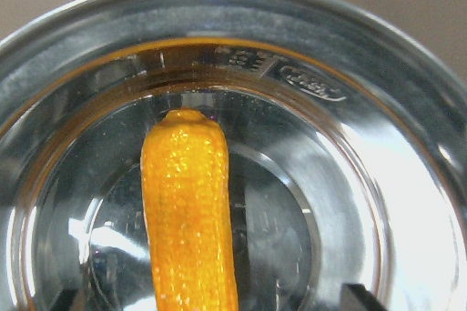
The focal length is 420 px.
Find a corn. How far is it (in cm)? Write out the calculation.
Position in the image: (185, 153)
Edge pixels: (149, 238), (230, 233)
Span in pixels = √((230 - 149)² + (238 - 233)²) = 81 px
True span ≈ 4.2 cm
Distance from the camera = focal length · true span / span in pixels = 420 · 4.2 / 81 = 21.8 cm
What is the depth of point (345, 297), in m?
0.140
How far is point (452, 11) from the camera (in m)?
0.266
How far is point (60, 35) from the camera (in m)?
0.162
